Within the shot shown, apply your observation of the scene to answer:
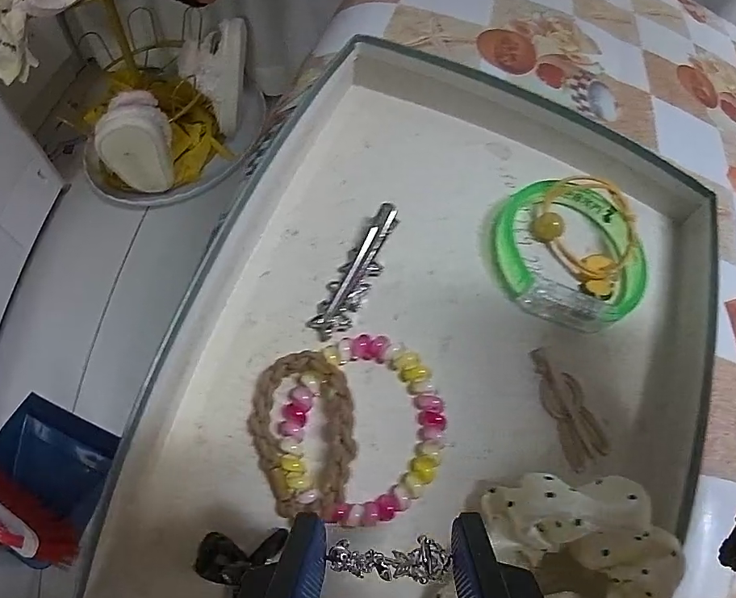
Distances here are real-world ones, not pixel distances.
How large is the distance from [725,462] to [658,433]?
5.4cm

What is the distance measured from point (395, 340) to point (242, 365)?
0.211 feet

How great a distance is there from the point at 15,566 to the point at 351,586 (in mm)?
718

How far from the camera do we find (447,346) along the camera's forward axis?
208mm

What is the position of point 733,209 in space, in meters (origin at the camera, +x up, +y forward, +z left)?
(0.075, 0.271, -0.244)

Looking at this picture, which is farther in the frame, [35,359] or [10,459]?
[35,359]

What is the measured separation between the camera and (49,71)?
936mm

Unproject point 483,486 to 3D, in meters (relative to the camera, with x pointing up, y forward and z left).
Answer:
(-0.074, 0.185, -0.047)

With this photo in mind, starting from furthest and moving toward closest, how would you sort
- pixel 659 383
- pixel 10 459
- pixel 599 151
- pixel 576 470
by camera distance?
pixel 10 459, pixel 599 151, pixel 659 383, pixel 576 470

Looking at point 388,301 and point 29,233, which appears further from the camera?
point 29,233

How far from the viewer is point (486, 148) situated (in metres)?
0.256

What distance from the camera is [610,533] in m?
0.138

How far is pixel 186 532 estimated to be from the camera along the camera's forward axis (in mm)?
171

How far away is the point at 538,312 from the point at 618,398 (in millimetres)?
55

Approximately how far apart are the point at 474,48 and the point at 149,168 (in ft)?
2.199

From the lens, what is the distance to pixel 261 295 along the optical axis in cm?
21.2

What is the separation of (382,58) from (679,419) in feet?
0.762

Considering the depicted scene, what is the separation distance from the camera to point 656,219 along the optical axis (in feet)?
0.832

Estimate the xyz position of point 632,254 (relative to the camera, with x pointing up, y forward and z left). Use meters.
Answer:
(0.027, 0.223, -0.130)

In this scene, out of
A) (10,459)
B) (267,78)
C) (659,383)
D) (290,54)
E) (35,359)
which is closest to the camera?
(659,383)

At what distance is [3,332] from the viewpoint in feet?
2.536

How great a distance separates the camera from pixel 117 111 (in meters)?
0.679

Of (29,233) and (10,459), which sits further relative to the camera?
(29,233)
